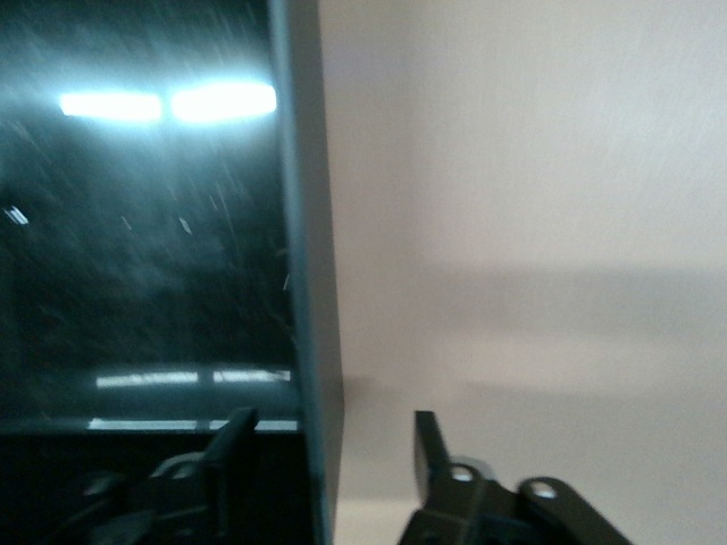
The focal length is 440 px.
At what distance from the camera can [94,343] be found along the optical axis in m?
0.20

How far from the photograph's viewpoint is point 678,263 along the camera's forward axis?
0.631ft

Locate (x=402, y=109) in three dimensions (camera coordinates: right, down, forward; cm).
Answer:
(1.6, -7.1, 18.9)

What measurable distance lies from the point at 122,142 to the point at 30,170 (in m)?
0.04

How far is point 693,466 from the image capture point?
0.682 feet

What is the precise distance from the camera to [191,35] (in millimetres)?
176

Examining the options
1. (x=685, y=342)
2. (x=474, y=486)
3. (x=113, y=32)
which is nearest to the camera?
(x=474, y=486)

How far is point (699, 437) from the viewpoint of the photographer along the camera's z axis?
206mm

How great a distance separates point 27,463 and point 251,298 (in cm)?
14.1

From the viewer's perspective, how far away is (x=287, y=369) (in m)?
0.20

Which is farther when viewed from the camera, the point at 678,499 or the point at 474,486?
the point at 678,499

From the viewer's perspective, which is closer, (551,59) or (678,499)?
(551,59)

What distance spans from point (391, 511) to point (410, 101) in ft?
0.65

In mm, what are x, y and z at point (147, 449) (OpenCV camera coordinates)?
(-107, 85, 212)

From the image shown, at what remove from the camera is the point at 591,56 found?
7.09 inches

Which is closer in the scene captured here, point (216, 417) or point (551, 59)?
point (551, 59)

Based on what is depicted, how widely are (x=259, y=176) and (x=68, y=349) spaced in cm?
12.4

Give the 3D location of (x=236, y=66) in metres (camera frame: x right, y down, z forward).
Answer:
(-0.052, -0.084, 0.176)

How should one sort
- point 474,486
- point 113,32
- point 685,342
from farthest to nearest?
point 685,342 → point 113,32 → point 474,486

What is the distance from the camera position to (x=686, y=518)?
0.699 feet

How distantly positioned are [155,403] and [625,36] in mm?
261

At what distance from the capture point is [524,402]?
209 mm

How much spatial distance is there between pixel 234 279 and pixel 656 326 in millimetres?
191
